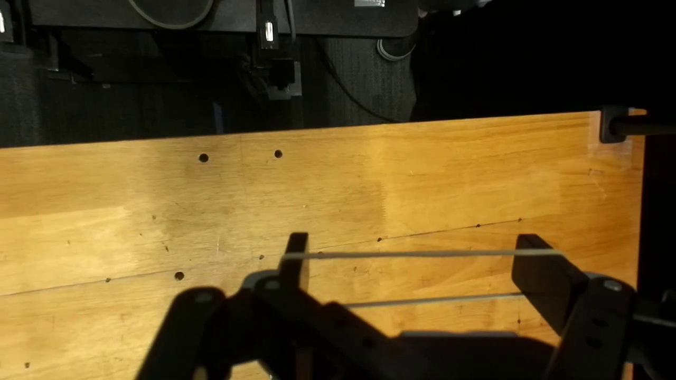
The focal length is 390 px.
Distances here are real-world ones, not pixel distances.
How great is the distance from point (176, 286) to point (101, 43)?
0.961 metres

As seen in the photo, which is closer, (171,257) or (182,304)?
(182,304)

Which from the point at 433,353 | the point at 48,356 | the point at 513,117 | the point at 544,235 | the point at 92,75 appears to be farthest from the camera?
the point at 92,75

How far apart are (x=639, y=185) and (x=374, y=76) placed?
88.0 cm

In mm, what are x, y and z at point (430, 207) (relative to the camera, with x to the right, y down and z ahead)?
(116, 20, 493)

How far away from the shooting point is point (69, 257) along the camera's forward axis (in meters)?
0.392

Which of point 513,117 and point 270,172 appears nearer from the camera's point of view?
point 270,172

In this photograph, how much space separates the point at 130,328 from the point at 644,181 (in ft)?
2.361

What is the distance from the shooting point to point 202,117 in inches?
46.27

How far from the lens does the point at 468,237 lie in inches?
20.28

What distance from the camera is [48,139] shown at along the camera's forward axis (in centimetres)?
108.1

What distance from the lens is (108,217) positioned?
1.298 ft

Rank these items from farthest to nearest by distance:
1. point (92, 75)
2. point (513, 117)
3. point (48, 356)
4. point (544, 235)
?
point (92, 75) > point (544, 235) > point (513, 117) > point (48, 356)

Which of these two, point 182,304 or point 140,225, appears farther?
point 140,225

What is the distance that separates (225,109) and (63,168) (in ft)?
2.780

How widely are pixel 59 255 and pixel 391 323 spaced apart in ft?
1.260

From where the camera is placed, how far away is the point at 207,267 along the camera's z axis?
431 mm

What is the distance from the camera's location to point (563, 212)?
55.1 cm

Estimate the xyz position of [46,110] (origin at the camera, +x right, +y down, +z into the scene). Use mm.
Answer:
(-808, -226, 1069)

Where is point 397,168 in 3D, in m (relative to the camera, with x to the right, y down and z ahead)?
(0.070, -0.029, 0.472)

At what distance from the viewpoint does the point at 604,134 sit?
548 mm

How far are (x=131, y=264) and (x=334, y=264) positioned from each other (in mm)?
223

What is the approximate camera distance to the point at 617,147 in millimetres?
558
